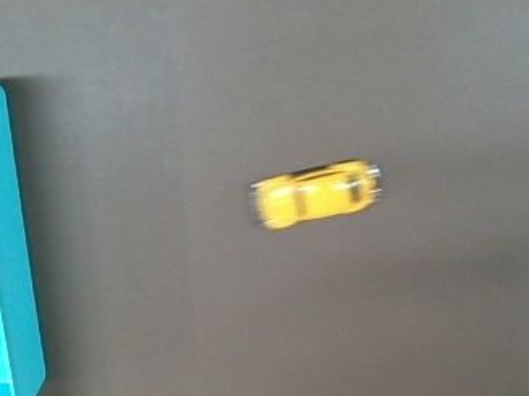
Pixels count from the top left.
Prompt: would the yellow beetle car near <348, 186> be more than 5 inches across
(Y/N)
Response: N

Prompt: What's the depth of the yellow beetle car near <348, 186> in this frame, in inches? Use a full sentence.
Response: Relative to the camera, the yellow beetle car near <348, 186> sits at a depth of 22.8 inches.

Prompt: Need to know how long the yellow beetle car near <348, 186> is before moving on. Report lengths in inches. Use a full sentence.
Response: Along its longest axis, the yellow beetle car near <348, 186> measures 4.9 inches.

